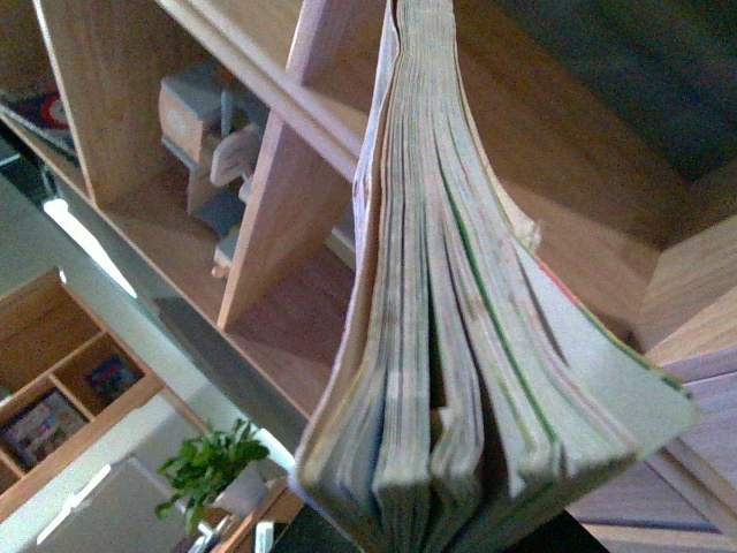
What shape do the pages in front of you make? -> They spread out in a fan shape that is narrow at the top and wide at the bottom.
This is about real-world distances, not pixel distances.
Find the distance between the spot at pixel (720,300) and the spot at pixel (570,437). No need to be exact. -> 32 centimeters
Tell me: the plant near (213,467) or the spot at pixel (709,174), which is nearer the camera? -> the spot at pixel (709,174)
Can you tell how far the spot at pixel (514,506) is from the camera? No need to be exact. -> 6 centimeters
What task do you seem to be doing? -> Handling a book near shelves
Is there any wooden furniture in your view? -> Yes, there is.
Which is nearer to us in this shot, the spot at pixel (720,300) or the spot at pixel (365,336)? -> the spot at pixel (365,336)
